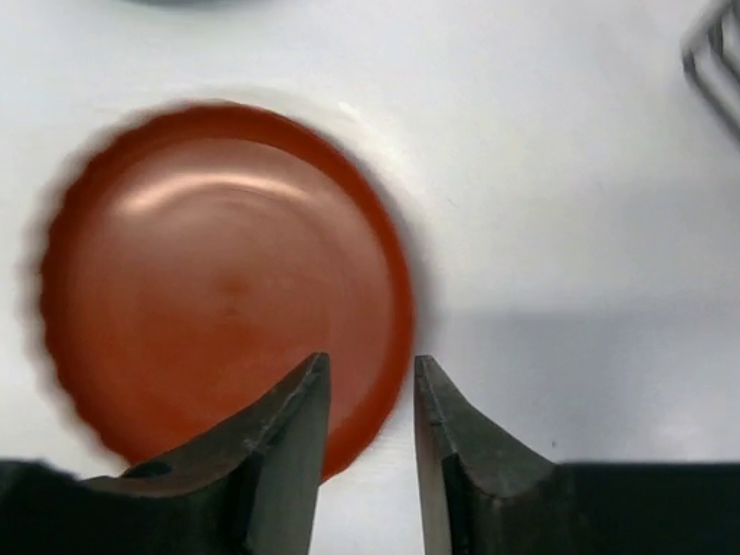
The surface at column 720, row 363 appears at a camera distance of 23.0 cm.
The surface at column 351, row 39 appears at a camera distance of 23.7 cm.
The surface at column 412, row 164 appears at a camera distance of 23.9 cm.
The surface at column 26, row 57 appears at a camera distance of 25.9 cm.
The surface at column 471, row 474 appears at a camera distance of 7.1 cm.
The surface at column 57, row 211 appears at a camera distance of 25.3 cm.
